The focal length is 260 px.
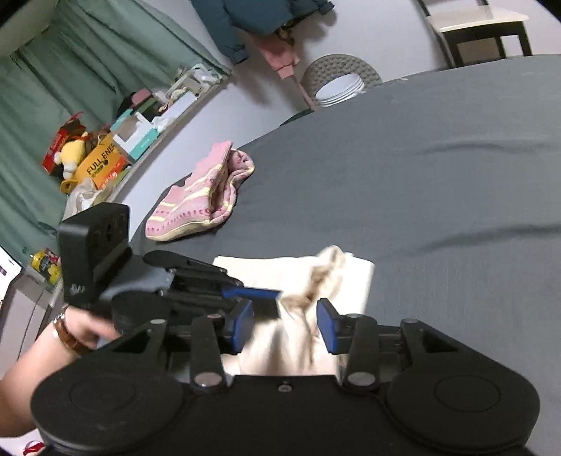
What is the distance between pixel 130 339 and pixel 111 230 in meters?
0.127

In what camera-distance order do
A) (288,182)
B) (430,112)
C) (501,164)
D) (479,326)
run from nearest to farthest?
(479,326) → (501,164) → (430,112) → (288,182)

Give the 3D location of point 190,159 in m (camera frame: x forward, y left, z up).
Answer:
(0.968, 0.389, 0.344)

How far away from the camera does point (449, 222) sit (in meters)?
0.176

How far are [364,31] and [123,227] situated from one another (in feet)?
4.891

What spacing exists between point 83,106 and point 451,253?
68.34 inches

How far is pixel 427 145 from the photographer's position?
233 millimetres

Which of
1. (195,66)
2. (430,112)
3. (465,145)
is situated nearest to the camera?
(465,145)

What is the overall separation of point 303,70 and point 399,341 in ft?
5.325

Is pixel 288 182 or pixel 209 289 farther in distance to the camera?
pixel 288 182

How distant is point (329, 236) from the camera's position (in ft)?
0.812

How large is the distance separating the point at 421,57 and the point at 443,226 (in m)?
1.435

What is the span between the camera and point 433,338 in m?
0.074

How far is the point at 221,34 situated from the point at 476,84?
1007 millimetres

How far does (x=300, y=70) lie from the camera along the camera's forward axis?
130.6cm

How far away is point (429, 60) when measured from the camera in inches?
39.34

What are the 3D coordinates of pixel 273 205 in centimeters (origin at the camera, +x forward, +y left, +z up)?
(34.1, 1.7, 5.1)

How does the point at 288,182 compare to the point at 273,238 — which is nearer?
the point at 273,238

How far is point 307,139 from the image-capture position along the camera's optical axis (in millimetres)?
397

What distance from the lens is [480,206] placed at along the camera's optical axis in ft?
0.535

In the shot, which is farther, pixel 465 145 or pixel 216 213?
pixel 216 213

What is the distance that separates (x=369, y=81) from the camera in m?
1.229

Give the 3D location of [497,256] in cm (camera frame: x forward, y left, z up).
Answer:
(13.7, -14.5, -0.9)
